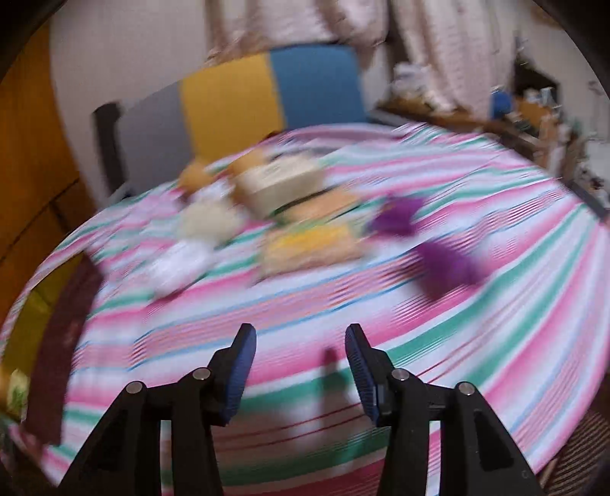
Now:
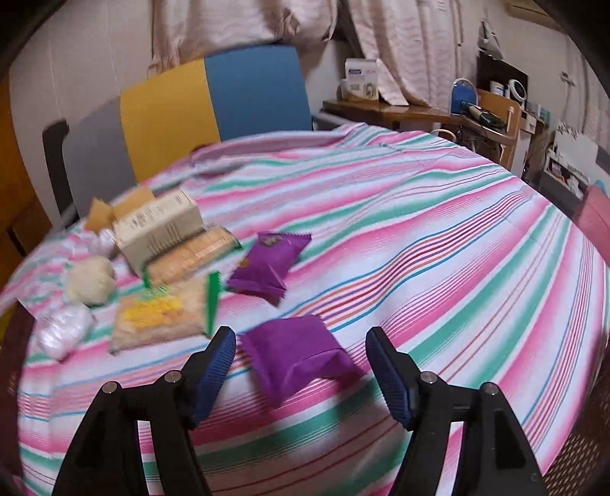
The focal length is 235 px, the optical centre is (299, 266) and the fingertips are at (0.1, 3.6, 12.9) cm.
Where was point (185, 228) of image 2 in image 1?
[314, 185]
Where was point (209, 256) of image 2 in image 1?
[342, 207]
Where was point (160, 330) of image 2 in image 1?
[316, 256]
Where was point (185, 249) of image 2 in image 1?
[316, 202]
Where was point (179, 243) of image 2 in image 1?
[306, 198]
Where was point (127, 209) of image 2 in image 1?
[246, 166]
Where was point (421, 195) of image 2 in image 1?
[486, 184]
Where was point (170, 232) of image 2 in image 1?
[301, 186]
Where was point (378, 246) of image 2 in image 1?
[468, 213]
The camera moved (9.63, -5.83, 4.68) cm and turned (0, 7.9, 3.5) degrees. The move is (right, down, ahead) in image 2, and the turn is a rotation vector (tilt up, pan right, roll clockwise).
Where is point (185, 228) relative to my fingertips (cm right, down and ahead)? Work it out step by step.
Same point in image 1: (314, 185)
Lens distortion: too large to triangulate
Depth by eye ≈ 22.7 cm
Right of the camera ≈ -12.2 cm
Down from the camera ≈ -4.1 cm
From the fingertips = (right, down, depth) − fingertips = (-12.2, -4.1, 22.7) − (0.1, 3.6, 12.9) = (-12.3, -7.7, 9.8) cm
If I closed now, would that point be between the fingertips? no
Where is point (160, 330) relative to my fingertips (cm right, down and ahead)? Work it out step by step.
Same point in image 1: (316, 256)
Lens distortion: too large to triangulate
Depth by eye ≈ 15.1 cm
Right of the camera ≈ -10.6 cm
Down from the camera ≈ 4.9 cm
From the fingertips = (right, down, depth) − fingertips = (-10.6, 4.9, 15.1) − (0.1, 3.6, 12.9) = (-10.7, 1.3, 2.2) cm
If I closed now, would that point be between the fingertips? no
